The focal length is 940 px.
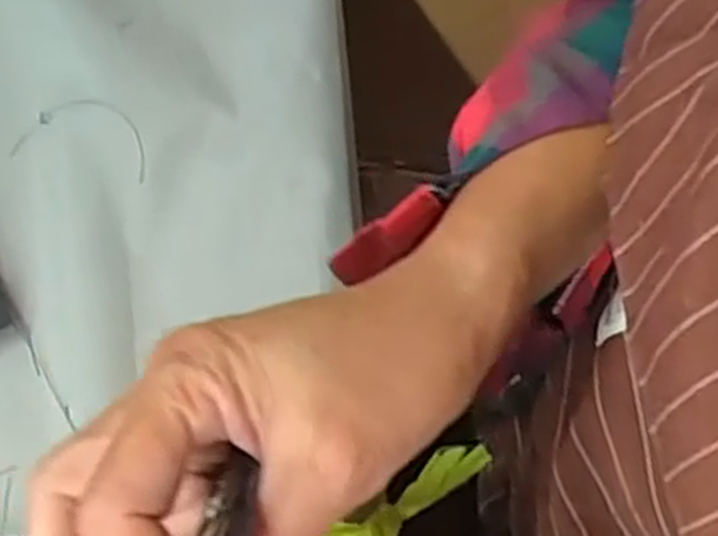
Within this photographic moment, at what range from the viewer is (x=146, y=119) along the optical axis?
382 millimetres

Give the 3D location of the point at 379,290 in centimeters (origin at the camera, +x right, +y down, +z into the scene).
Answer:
(0.5, 0.6, 24.4)

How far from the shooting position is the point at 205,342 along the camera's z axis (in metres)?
0.230

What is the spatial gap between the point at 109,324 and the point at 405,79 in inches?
13.67

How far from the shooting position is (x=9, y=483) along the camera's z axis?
1.063 ft

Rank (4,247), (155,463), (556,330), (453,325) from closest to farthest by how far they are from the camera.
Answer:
(155,463)
(453,325)
(556,330)
(4,247)

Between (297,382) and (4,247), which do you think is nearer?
(297,382)

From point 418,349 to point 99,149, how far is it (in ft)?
0.663

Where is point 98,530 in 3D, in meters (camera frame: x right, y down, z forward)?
(-0.059, 0.060, 0.210)

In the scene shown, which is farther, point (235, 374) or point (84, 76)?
point (84, 76)

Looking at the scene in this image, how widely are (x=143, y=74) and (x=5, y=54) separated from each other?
0.211 ft

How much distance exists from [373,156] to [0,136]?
26.6 cm

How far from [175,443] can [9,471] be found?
0.447 ft

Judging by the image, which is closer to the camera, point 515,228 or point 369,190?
point 515,228

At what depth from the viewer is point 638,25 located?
0.262 meters

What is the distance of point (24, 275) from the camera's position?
360mm

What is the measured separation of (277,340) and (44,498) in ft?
0.258

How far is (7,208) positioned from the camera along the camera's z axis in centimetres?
37.4

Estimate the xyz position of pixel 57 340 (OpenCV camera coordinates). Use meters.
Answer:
(-0.113, 0.027, 0.346)

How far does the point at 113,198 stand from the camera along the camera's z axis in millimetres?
371

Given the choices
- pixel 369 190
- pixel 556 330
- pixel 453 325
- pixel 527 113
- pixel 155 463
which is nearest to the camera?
pixel 155 463

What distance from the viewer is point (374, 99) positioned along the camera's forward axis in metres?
0.639

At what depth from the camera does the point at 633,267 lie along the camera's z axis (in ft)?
0.778
